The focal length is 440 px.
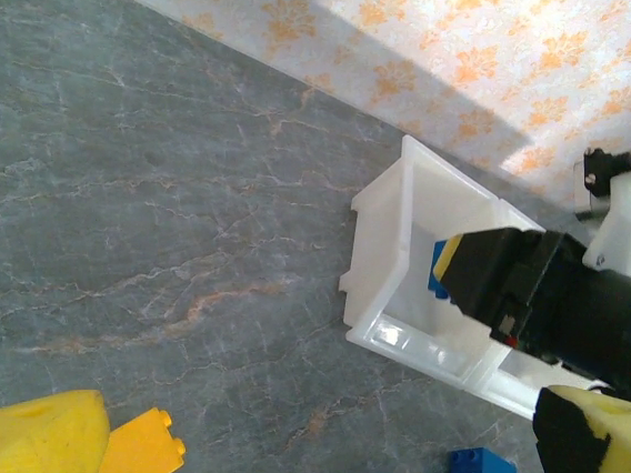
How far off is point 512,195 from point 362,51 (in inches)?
12.83

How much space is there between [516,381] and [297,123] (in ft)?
1.012

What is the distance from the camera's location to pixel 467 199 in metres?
0.421

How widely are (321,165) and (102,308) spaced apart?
0.243 m

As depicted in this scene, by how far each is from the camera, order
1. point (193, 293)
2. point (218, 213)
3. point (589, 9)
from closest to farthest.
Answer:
1. point (193, 293)
2. point (218, 213)
3. point (589, 9)

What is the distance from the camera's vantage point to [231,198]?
34.7 cm

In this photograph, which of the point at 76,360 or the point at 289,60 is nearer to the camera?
the point at 76,360

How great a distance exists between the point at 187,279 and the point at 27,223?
3.90 inches

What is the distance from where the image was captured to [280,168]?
1.291 ft

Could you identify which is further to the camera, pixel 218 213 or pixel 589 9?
pixel 589 9

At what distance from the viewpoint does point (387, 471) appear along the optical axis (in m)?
0.310

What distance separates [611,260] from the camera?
229mm

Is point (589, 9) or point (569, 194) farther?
point (569, 194)

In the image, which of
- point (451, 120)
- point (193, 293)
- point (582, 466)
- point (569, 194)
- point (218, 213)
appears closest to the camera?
point (582, 466)

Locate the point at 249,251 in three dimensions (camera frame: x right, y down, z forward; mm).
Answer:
(-50, 11, 333)

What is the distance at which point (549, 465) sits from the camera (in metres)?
0.086

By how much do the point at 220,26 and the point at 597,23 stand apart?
39.9 cm

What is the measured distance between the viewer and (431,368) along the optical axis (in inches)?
13.21

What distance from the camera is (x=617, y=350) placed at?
200 mm

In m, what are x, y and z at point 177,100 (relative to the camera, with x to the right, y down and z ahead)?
(-0.115, -0.113, 0.363)

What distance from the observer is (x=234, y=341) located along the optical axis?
0.292m

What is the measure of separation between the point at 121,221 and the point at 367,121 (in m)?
0.316

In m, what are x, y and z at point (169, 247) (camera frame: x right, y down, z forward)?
(-0.100, 0.007, 0.298)
